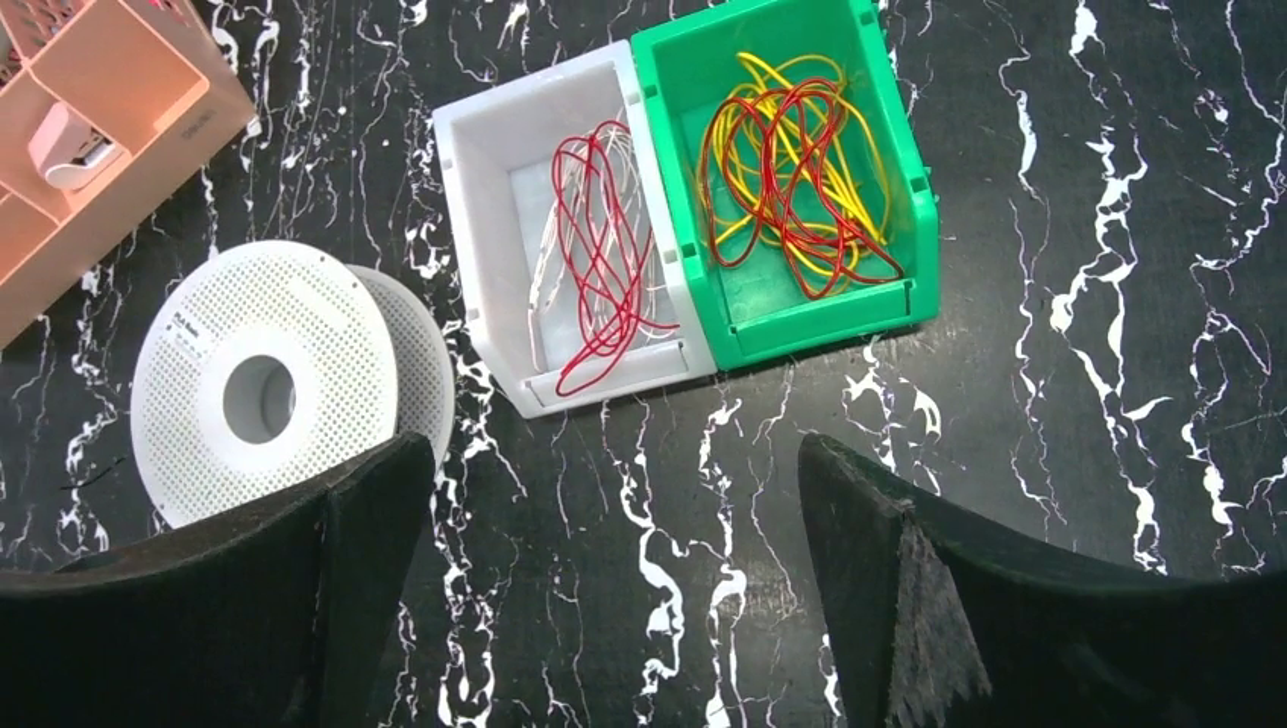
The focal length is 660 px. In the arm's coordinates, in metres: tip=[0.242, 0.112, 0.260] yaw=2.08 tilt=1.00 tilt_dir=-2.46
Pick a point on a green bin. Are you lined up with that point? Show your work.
Green bin: at (903, 197)
Going straight down, the gripper lands at: (740, 441)
Error right in the image ~ 0.090 m
Error up in the image ~ 0.117 m
Image right, in the arm's axes = (cos(yaw), sin(yaw)) = (cos(2.08), sin(2.08)) = (-0.487, 0.873)
Image up, in the arm's axes = (-sin(yaw), cos(yaw)) = (-0.873, -0.487)
Move = error right * image right + error up * image up = 0.090 * (-0.487, 0.873) + 0.117 * (-0.873, -0.487) = (-0.146, 0.022) m
Goal = tip + move = (0.242, 0.112) + (-0.146, 0.022) = (0.096, 0.134) m
Length of the move = sqrt((-0.146)**2 + 0.022**2) = 0.148 m
Lined up (within 0.02 m)? 0.148 >= 0.02, so no
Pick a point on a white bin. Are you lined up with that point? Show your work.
White bin: at (456, 152)
Going straight down, the gripper lands at: (740, 441)
Error right in the image ~ -0.146 m
Error up in the image ~ 0.164 m
Image right, in the arm's axes = (cos(yaw), sin(yaw)) = (cos(2.08), sin(2.08)) = (-0.487, 0.873)
Image up, in the arm's axes = (-sin(yaw), cos(yaw)) = (-0.873, -0.487)
Move = error right * image right + error up * image up = -0.146 * (-0.487, 0.873) + 0.164 * (-0.873, -0.487) = (-0.072, -0.207) m
Goal = tip + move = (0.242, 0.112) + (-0.072, -0.207) = (0.170, -0.095) m
Length of the move = sqrt((-0.072)**2 + (-0.207)**2) = 0.219 m
Lined up (within 0.02 m)? 0.219 >= 0.02, so no
